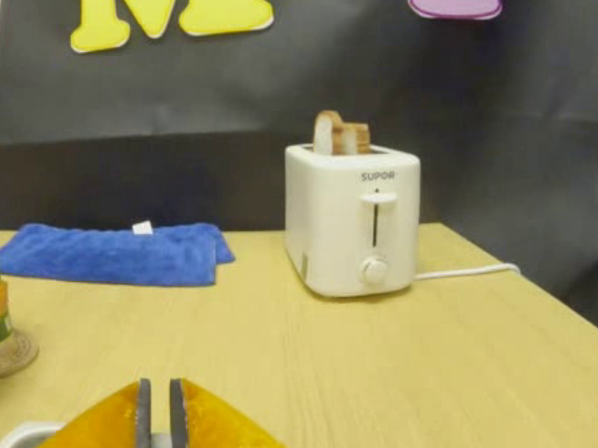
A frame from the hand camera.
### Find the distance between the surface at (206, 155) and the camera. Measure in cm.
70.5 centimetres

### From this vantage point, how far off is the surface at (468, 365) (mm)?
336 millimetres

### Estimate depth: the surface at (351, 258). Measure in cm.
46.5 centimetres

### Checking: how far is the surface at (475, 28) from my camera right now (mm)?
607 millimetres

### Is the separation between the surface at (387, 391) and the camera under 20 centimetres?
no

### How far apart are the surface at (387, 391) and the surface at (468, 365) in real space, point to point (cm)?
8.3 centimetres

